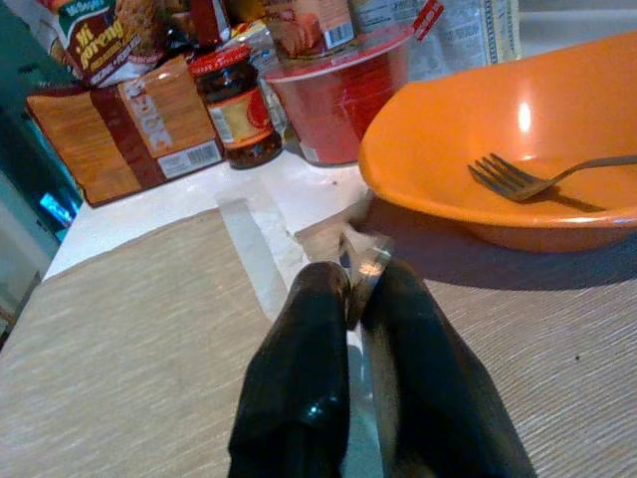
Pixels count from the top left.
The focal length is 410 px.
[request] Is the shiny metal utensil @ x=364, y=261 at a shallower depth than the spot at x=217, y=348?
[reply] yes
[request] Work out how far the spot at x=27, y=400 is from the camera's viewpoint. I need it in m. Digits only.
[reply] 0.22
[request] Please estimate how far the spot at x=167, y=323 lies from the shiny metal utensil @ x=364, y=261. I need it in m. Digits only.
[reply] 0.19
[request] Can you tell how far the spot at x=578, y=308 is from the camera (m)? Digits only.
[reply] 0.17
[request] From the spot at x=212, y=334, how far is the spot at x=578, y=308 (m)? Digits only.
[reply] 0.18
